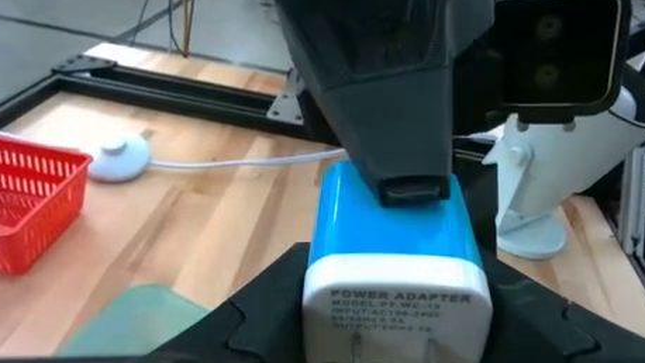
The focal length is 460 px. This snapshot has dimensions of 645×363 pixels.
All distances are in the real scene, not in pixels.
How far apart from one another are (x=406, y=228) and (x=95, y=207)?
1.414ft

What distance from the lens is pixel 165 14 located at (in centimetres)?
332.4

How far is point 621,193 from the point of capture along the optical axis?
0.53m

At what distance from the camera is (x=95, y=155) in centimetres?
47.5

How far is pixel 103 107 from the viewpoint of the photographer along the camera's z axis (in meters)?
0.59

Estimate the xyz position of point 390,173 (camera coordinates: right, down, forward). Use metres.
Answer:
(0.013, -0.001, 0.084)

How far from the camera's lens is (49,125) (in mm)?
542

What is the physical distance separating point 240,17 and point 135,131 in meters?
3.01

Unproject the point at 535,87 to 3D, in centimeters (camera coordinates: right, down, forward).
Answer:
(8.0, -3.5, 16.7)

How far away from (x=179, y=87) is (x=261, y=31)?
267.7cm

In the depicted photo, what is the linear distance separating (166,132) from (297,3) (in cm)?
48.5

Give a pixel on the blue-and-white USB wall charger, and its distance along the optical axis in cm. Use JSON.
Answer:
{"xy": [396, 272], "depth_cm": 7.2}

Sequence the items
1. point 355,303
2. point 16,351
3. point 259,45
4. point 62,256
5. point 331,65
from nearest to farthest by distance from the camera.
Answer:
point 355,303 < point 331,65 < point 16,351 < point 62,256 < point 259,45

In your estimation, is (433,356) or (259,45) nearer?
(433,356)

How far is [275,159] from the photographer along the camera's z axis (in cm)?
54.1

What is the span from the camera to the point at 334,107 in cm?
9.6

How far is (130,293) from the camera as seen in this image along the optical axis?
28.8 cm

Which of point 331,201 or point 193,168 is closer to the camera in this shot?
point 331,201
